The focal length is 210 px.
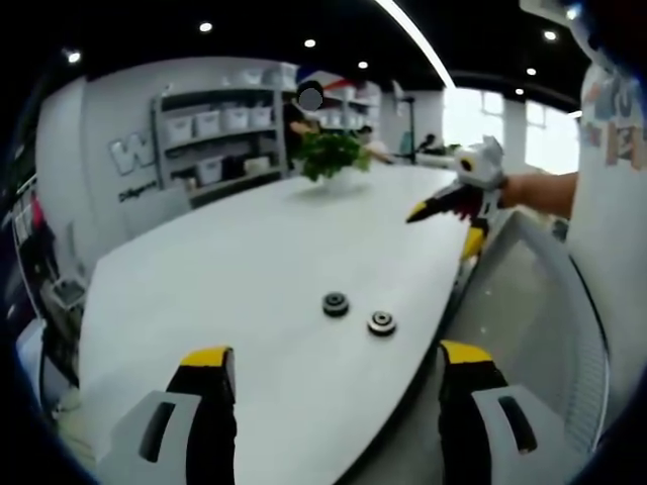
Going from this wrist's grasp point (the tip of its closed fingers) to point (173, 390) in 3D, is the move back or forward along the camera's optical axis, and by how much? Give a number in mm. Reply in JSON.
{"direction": "back", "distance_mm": 60}

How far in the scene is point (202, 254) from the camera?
1.806ft

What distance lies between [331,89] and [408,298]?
12.728 feet

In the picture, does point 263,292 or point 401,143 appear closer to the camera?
point 263,292

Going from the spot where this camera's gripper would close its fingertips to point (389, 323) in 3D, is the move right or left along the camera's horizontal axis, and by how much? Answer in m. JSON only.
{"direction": "right", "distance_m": 0.081}

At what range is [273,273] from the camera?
45.1 cm

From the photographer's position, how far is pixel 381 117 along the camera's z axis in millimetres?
4428

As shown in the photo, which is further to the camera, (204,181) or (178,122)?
(204,181)

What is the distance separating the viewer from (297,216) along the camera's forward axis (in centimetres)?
74.1

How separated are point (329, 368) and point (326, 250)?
1.026 ft

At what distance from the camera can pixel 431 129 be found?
4.029 metres

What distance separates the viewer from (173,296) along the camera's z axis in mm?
383

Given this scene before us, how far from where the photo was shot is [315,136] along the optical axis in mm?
887

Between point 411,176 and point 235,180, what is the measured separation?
1.834 m

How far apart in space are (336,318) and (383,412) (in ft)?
0.554

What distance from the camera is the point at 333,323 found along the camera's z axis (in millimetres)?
321

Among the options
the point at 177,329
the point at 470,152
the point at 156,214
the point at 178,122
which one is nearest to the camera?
the point at 470,152

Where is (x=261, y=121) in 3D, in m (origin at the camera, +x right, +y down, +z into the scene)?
(-0.803, -1.457, 2.082)

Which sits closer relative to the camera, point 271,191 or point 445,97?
point 271,191

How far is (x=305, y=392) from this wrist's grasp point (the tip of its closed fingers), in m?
0.162

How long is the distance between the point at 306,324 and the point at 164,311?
12.43 inches

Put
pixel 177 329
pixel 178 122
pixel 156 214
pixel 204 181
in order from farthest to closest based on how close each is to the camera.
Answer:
pixel 204 181, pixel 178 122, pixel 156 214, pixel 177 329

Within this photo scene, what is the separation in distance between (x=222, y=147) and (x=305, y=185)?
193.1 centimetres

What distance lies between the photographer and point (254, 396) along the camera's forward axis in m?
0.211

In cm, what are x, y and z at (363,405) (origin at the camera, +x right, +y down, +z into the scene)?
(3.8, 18.5, 20.0)

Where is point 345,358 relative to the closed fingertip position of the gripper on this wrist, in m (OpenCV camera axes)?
(0.016, 0.091, 0.148)

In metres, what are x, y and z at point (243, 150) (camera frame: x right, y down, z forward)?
(-1.193, -1.331, 2.535)
